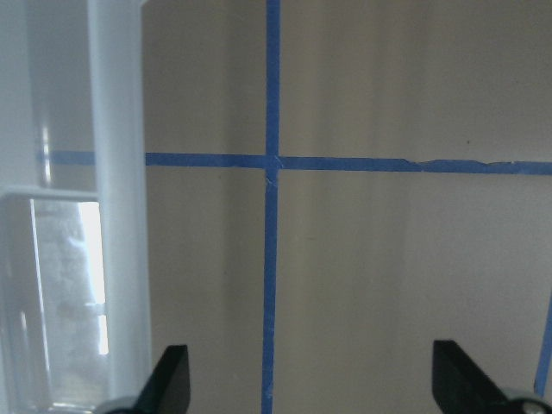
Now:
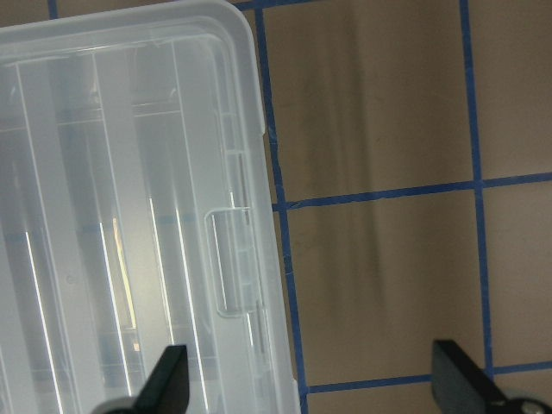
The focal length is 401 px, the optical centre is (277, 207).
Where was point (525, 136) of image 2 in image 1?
[353, 96]
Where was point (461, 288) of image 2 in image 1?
[236, 311]
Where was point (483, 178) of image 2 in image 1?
[281, 153]
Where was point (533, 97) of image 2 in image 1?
[373, 32]
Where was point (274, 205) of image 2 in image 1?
out of view
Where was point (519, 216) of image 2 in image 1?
[331, 220]
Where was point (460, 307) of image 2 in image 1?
[233, 337]
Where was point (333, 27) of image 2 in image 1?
out of view
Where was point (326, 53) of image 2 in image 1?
out of view
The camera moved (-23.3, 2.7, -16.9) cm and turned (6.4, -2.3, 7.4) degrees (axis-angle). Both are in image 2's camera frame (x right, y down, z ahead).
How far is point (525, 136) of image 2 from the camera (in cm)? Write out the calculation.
Same point in image 1: (353, 96)
Lens distortion: small
Corrected for the turn = (353, 96) rotated by (-6.4, 2.3, -7.4) degrees = (356, 133)
Parallax in x = 356 - 525 = -169 px
Pixels from centre = 356 - 277 = 79 px
Depth = (focal length × move right - pixels from centre × move ahead) / parallax = (401 × (-23.3) - 79 × (-16.9)) / (-169) = (-9343.3 - (-1335.1)) / (-169) = -8008.2 / (-169) = 47.4 cm
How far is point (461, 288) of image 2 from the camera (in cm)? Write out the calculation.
Same point in image 1: (236, 311)
Lens distortion: small
Corrected for the turn = (236, 311) rotated by (-6.4, 2.3, -7.4) degrees = (268, 364)
Parallax in x = 268 - 461 = -193 px
Pixels from centre = 268 - 277 = -9 px
Depth = (focal length × move right - pixels from centre × move ahead) / parallax = (401 × (-23.3) - (-9) × (-16.9)) / (-193) = (-9343.3 - 152.1) / (-193) = -9495.4 / (-193) = 49.2 cm
